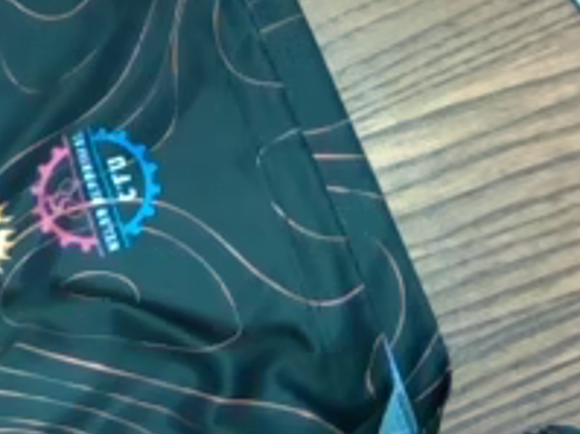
The depth of pixel [234, 371] is 30.4 cm.
By my estimate, pixel [179, 132] is 31.7 cm from the camera.
By my estimate, pixel [377, 27] is 32.8 cm from the camera.
